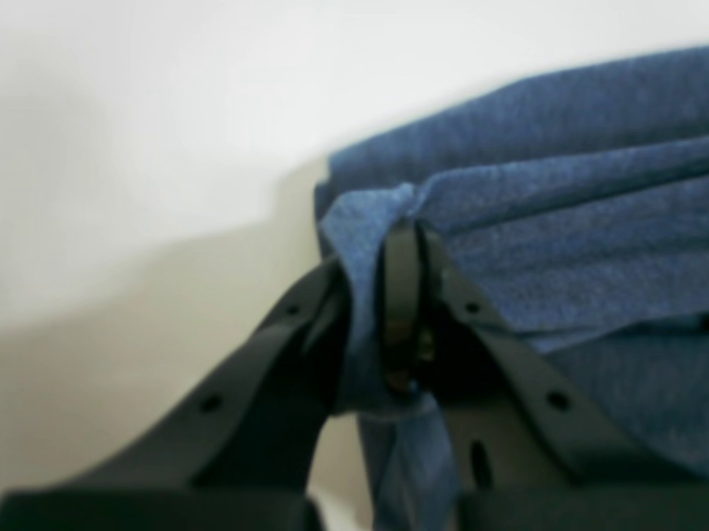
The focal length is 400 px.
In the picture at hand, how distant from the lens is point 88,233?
192 millimetres

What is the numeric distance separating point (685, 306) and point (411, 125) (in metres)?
0.117

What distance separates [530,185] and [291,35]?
0.115 meters

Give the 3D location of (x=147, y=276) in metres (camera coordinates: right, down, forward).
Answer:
(-0.093, 0.005, 0.190)

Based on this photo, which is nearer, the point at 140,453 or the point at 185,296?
the point at 140,453

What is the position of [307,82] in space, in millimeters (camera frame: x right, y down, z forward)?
(-19, -77, 171)

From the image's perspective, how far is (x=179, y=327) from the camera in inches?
7.49

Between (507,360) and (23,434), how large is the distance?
0.245 metres

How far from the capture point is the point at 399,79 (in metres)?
0.164

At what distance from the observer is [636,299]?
13.1cm

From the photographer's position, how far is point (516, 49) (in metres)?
0.153

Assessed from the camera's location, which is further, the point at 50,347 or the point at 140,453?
the point at 50,347

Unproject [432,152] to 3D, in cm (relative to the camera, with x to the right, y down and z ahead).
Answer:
(2.9, -4.1, 14.5)

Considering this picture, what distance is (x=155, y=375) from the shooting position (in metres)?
0.195

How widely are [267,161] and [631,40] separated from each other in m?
0.152

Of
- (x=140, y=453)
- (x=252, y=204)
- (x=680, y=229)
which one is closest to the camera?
(x=140, y=453)

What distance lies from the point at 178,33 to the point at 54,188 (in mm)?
89

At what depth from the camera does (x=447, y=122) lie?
5.70 inches

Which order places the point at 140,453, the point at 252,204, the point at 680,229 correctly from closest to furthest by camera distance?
the point at 140,453
the point at 680,229
the point at 252,204

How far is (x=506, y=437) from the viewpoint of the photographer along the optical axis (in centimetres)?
6.4

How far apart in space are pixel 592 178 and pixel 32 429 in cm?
27.4

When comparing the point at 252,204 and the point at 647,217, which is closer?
the point at 647,217

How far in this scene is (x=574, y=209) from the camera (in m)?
0.132
